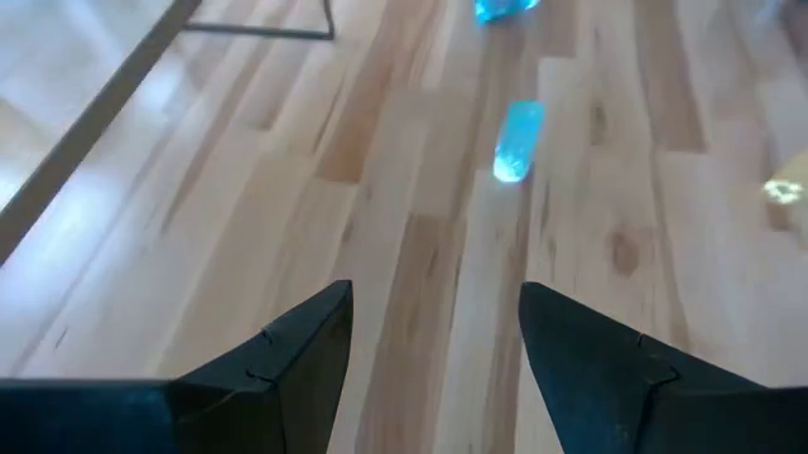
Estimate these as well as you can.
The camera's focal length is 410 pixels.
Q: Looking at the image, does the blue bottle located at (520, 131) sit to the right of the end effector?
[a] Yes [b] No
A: a
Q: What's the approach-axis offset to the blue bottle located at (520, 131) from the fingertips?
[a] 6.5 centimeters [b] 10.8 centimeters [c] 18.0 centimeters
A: c
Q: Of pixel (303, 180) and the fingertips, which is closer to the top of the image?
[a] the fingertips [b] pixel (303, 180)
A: b
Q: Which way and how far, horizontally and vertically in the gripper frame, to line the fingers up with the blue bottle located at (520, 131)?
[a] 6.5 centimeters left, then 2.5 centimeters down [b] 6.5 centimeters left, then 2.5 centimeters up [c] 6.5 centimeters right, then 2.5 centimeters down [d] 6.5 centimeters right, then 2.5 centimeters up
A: d
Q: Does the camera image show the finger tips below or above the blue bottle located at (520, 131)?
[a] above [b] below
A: b
